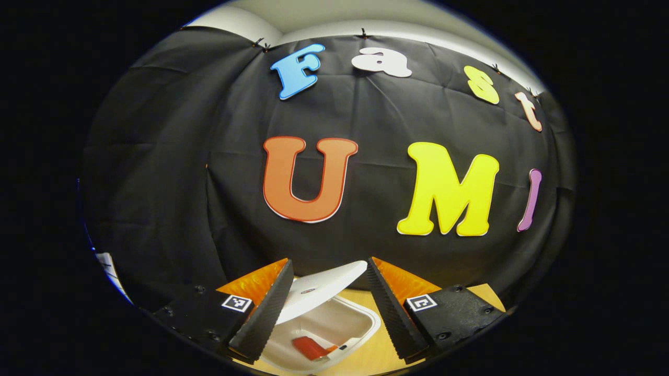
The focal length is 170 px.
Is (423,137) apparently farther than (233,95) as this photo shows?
No

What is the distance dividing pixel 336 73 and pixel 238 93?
0.413m

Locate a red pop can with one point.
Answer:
(312, 347)

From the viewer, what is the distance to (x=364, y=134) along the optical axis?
1.528 ft

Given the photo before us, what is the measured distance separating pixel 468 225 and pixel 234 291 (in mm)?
590

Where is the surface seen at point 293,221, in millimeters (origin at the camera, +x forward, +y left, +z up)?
(503, 127, -106)

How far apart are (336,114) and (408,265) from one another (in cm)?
59.9

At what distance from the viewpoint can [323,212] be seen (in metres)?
0.484

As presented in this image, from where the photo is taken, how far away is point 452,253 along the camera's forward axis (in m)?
0.414

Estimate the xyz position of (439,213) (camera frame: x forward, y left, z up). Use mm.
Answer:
(417, -309, -75)

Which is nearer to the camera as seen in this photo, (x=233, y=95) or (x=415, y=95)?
(x=415, y=95)

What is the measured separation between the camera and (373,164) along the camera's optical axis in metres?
0.455

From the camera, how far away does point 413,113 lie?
0.436 m

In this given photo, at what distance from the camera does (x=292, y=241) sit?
511mm

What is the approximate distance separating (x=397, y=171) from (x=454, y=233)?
0.295 m

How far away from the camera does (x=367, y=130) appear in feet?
1.526

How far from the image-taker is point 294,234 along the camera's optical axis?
0.508 meters

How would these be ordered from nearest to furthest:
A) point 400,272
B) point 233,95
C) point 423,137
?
1. point 400,272
2. point 423,137
3. point 233,95
